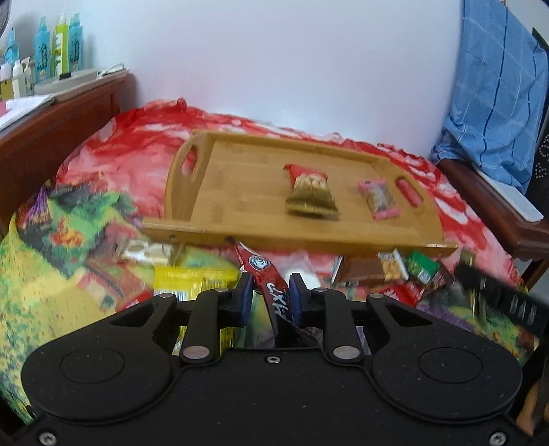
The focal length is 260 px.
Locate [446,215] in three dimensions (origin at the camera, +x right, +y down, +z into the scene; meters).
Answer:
(0.319, -0.002, 0.395)

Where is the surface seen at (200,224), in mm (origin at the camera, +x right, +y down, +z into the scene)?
(-68, 7, 234)

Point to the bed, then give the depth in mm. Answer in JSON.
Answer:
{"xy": [130, 165], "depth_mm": 339}

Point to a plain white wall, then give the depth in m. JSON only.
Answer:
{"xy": [275, 62], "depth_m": 0.582}

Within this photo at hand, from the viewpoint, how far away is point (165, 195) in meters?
0.252

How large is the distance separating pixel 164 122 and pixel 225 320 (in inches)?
22.29

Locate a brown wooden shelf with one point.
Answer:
(58, 113)

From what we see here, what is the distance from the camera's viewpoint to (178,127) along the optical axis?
48.8 cm

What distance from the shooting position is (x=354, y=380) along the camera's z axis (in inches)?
1.94

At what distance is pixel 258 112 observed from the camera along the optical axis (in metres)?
0.667

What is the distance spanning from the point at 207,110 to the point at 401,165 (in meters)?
0.537

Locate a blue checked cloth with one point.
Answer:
(494, 86)

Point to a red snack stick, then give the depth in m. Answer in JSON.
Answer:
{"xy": [271, 285], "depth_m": 0.142}

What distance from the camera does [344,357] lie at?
0.058 metres

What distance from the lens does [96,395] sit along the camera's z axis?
3.6 centimetres

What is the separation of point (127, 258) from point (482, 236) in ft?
1.884

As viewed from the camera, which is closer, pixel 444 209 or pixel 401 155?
pixel 444 209

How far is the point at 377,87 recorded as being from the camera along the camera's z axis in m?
0.610

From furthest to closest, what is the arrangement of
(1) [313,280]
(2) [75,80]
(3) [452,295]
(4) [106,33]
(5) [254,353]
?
1. (4) [106,33]
2. (2) [75,80]
3. (3) [452,295]
4. (1) [313,280]
5. (5) [254,353]

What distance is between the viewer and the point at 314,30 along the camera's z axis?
1.723ft

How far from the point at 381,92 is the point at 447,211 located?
0.402 meters

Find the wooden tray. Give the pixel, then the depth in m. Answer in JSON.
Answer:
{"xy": [240, 192], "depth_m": 0.318}
